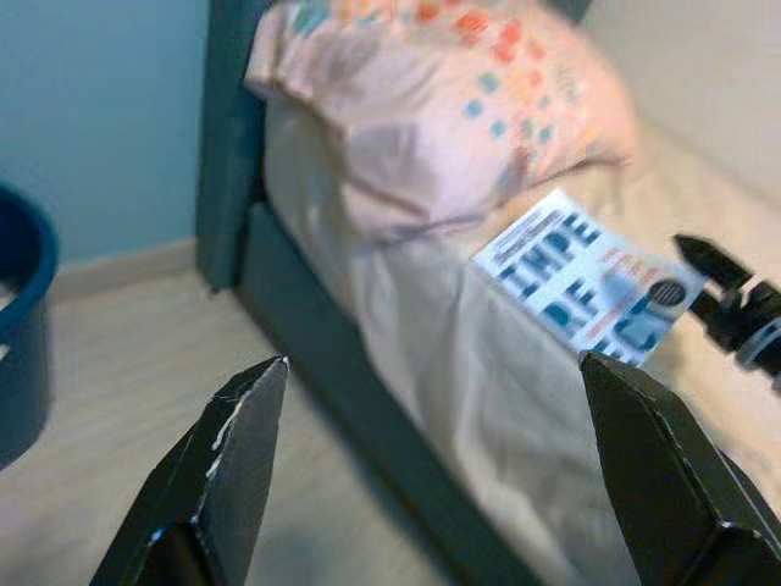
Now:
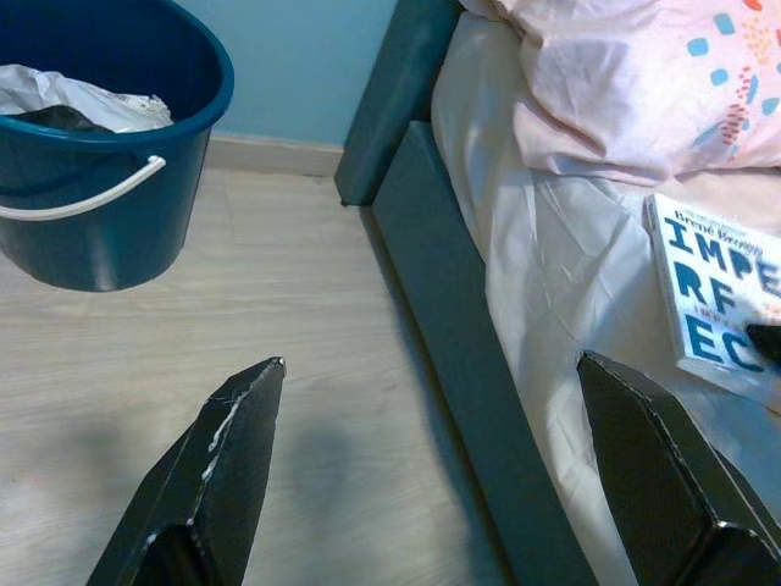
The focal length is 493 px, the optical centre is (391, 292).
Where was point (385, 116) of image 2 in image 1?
[225, 205]
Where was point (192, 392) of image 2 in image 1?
hidden
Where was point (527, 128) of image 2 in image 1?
[359, 207]
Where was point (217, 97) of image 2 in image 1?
[42, 263]
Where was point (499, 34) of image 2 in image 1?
[306, 119]
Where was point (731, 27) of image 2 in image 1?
[495, 83]
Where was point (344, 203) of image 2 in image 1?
[214, 289]
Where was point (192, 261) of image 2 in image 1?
[69, 411]
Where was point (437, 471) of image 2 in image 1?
[382, 520]
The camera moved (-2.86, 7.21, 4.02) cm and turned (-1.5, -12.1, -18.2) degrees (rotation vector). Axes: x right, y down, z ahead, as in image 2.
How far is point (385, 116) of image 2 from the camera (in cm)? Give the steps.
Match in image 1: (225, 205)
Lens distortion: small
Without the rotation = (225, 205) rotated by (1.5, 12.1, 18.2) degrees = (368, 166)
Shift in y = 166 - 116 = 50 px
Pixels from centre = 166 - 292 = -126 px
Depth = (focal length * move down - pixels from centre * move ahead) / shift = (493 * 7.21 - (-126) * 4.02) / 50 = (3554.53 - (-506.52)) / 50 = 4061.05 / 50 = 81.2 cm
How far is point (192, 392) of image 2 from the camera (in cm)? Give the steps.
Match in image 1: hidden, so can't triangulate
Depth by eye: about 64.9 cm
